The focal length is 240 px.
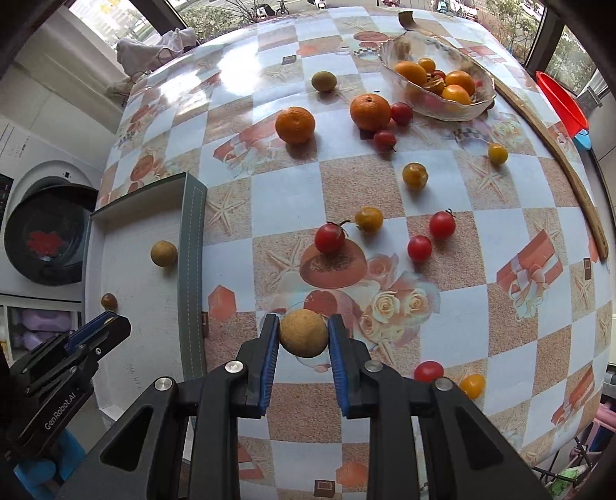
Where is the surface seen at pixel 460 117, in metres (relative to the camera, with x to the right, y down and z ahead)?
(0.149, -0.137, 0.154)

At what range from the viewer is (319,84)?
0.201 meters

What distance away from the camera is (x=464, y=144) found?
0.562ft

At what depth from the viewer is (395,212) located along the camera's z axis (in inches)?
7.09

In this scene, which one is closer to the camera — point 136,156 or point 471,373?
point 471,373

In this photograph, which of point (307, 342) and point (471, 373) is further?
point (471, 373)

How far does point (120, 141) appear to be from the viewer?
1.000 ft

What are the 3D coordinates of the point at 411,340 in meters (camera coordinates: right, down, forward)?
(0.085, 0.060, 0.163)

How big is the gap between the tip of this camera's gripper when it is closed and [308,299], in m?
0.057

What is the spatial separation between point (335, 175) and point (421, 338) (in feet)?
0.505

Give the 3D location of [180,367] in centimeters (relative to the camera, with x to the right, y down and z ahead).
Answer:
(-12.3, 10.6, 20.0)

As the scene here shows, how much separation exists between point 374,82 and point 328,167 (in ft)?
0.441

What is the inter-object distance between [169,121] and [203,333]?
1.009 feet

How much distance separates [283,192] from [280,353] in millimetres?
140

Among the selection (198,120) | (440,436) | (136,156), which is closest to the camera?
(440,436)

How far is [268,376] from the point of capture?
7.7cm

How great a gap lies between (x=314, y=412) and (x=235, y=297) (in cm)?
12.2

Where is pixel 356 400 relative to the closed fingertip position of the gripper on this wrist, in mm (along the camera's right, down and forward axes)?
(16, 6, -67)

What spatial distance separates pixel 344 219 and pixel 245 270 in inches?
3.74

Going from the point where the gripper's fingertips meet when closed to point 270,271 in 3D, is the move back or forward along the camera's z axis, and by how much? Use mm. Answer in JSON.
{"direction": "forward", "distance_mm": 67}

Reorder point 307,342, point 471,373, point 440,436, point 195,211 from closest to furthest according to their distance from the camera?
point 440,436 < point 307,342 < point 471,373 < point 195,211

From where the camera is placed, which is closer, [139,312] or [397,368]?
[397,368]

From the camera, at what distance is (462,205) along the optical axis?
0.167 meters

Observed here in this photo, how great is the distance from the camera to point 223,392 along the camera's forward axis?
0.204ft

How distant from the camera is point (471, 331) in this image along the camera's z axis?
0.494 feet

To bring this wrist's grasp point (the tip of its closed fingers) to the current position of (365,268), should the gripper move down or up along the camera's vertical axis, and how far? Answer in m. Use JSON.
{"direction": "up", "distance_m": 0.032}

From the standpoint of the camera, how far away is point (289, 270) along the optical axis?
193 millimetres
